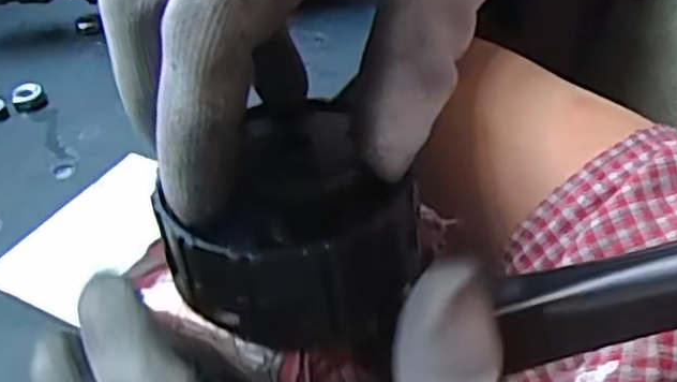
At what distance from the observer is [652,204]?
1.178ft

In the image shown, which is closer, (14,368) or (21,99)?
(14,368)

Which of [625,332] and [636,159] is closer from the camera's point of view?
[625,332]

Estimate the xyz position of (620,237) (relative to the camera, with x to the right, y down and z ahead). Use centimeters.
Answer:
(14.0, 2.3, 35.4)

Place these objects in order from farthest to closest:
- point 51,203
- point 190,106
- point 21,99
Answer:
point 21,99 → point 51,203 → point 190,106

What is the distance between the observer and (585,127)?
0.41 metres

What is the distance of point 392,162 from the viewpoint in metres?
0.17

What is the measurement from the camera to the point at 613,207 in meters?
0.36

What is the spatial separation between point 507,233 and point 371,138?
0.26m

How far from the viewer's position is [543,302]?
0.18 meters

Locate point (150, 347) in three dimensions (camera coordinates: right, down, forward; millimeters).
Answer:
(-42, 35, 161)

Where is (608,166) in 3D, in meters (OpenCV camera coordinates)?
(0.143, -0.013, 0.379)

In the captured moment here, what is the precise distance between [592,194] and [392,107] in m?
0.24

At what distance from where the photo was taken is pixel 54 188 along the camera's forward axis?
0.904ft

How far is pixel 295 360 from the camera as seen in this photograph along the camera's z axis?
0.17 metres

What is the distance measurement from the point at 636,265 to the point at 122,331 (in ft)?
0.40

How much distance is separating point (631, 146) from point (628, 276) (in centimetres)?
23.0

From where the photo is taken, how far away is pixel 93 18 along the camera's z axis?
366 mm

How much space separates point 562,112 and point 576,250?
3.50 inches

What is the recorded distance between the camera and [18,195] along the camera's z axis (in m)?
0.28

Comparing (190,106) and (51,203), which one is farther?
(51,203)

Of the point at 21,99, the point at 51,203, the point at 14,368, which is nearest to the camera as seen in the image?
the point at 14,368

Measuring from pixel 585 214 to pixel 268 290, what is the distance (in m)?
0.26
